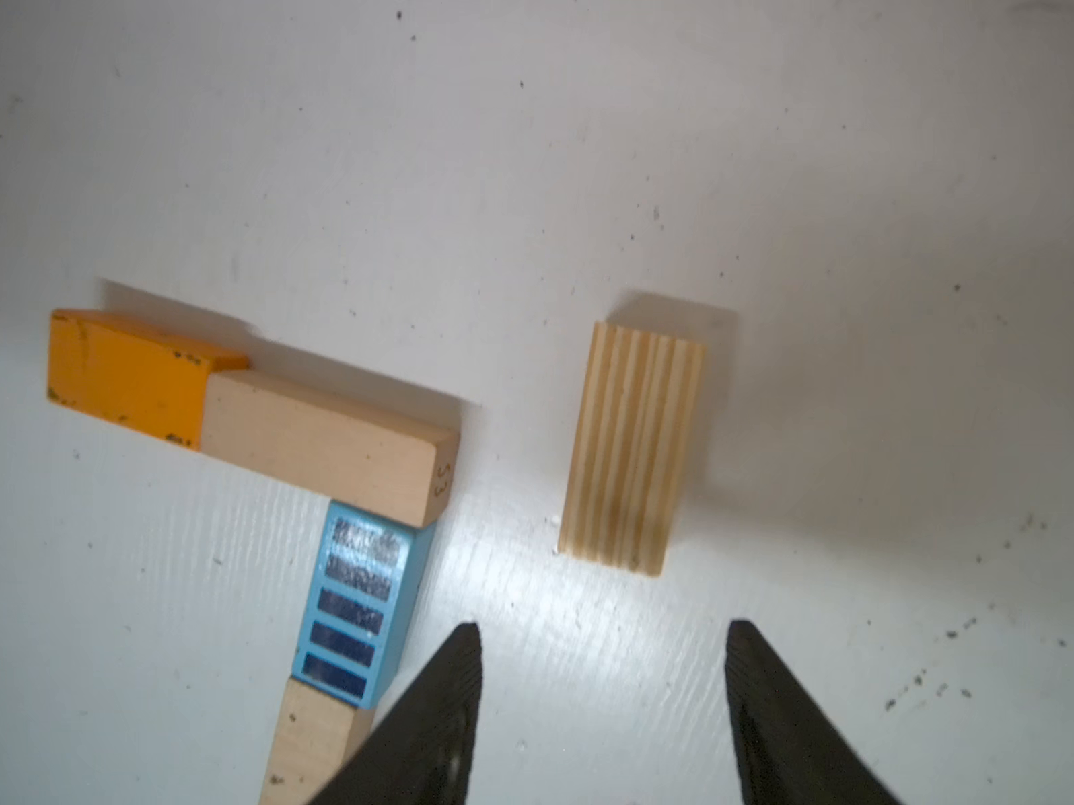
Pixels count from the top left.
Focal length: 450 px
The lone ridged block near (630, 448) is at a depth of 5 in.
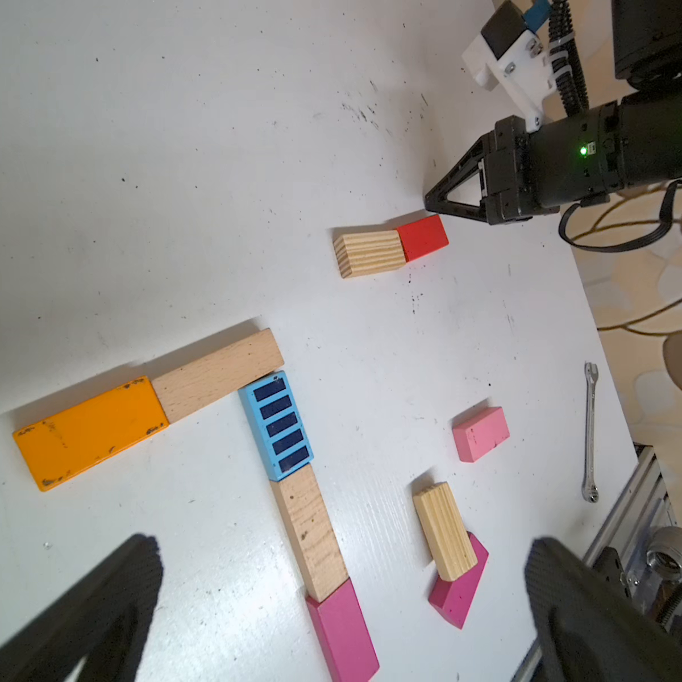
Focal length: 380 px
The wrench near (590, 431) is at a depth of 19 in.
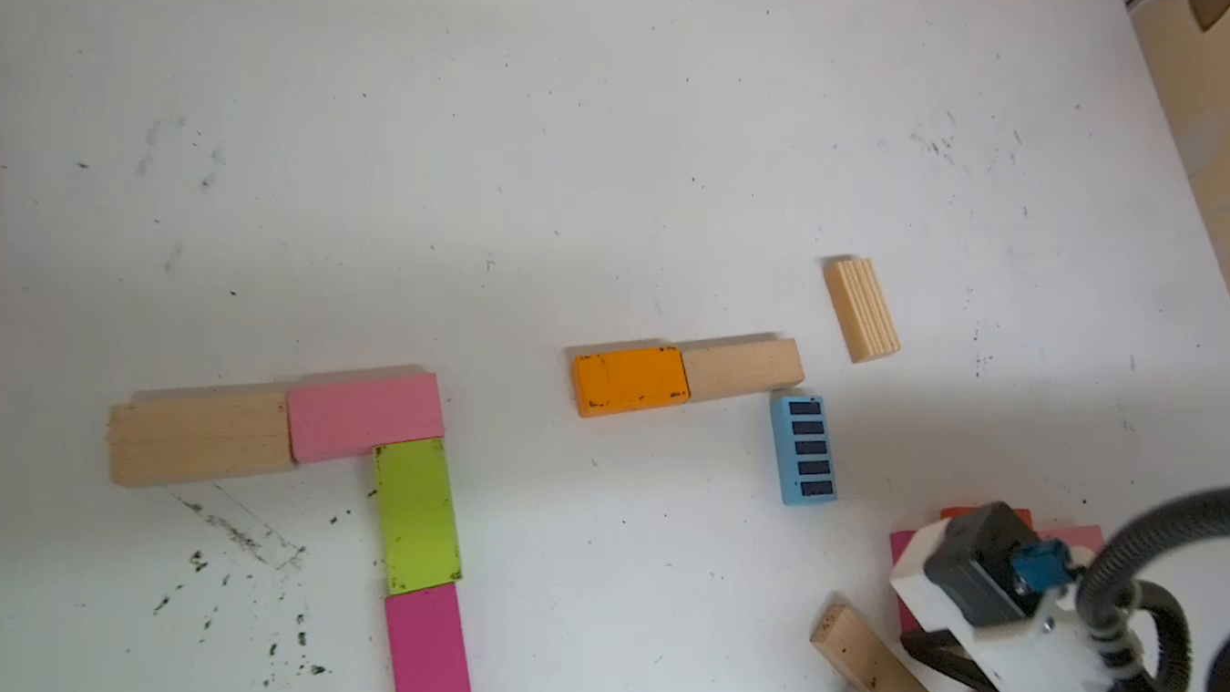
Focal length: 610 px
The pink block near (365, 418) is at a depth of 10 in.
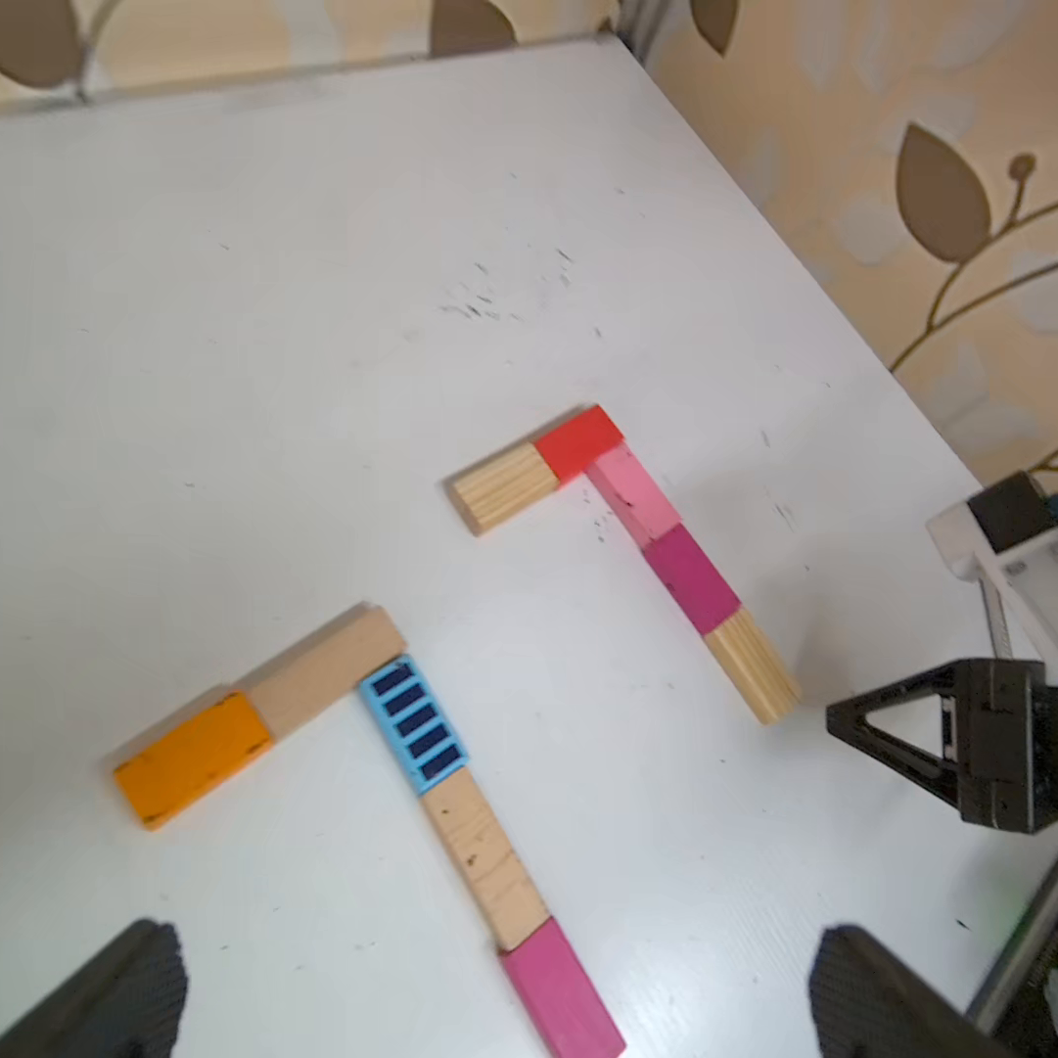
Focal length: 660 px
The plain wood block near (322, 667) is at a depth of 12 in.
